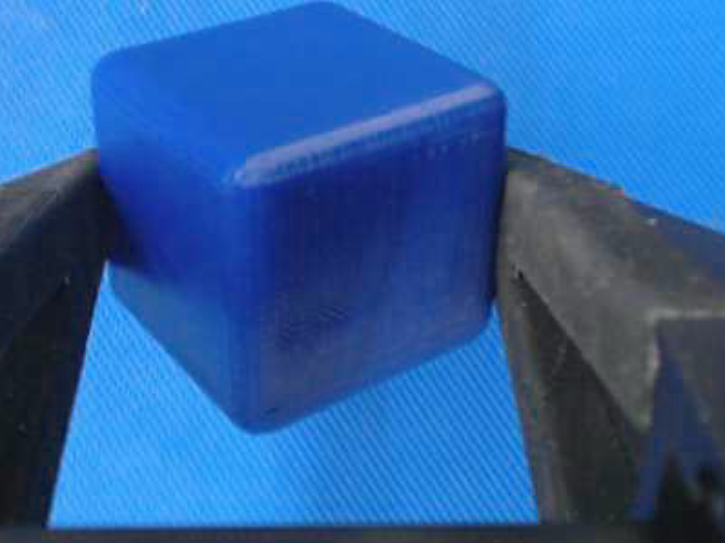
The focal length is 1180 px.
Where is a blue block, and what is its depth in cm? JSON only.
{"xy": [301, 163], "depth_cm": 11.8}
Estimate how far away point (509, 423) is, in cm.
19.9
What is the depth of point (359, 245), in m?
0.126
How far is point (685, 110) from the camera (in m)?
0.228
